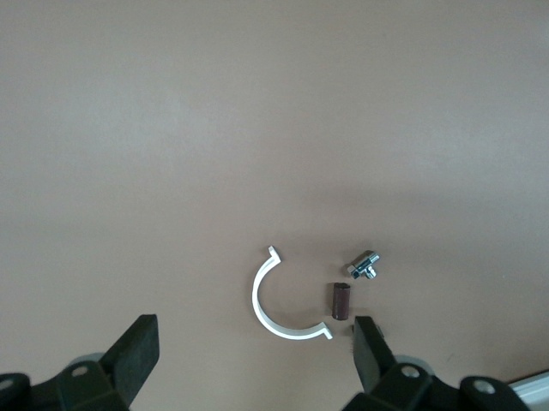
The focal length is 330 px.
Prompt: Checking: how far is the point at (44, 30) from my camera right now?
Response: 52.7 centimetres from the camera.

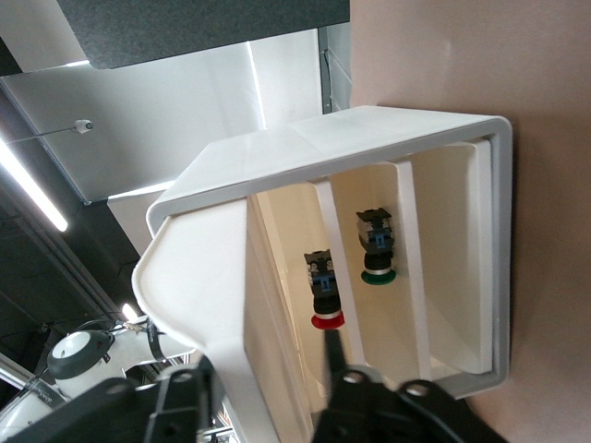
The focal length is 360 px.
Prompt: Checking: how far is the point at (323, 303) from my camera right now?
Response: 37.1 centimetres from the camera.

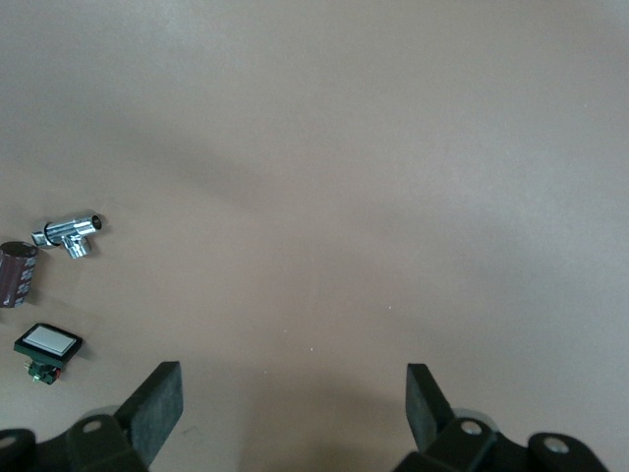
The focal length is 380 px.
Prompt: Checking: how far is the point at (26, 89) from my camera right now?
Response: 33.6 centimetres from the camera.

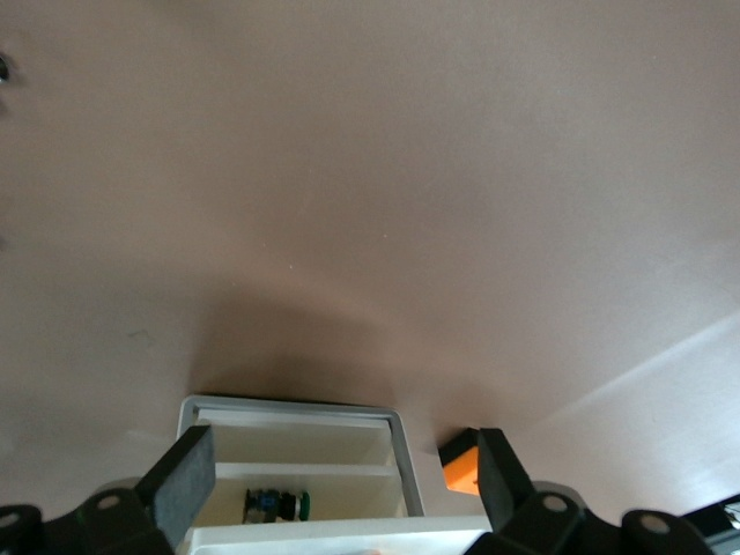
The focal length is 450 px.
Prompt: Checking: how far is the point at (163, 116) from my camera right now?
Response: 32.5 centimetres from the camera.

